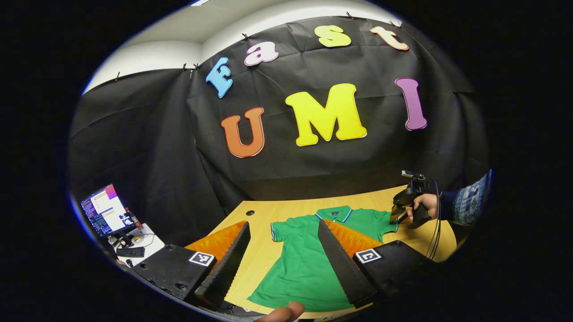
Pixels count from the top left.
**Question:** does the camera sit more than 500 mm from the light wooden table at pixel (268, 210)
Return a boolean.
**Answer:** true

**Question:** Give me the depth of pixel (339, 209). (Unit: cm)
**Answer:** 58.5 cm

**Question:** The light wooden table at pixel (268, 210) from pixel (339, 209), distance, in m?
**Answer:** 0.365 m

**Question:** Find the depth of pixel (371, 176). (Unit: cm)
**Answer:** 60.8 cm

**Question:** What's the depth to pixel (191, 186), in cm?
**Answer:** 79.3 cm

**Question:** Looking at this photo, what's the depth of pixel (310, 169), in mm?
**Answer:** 683 mm

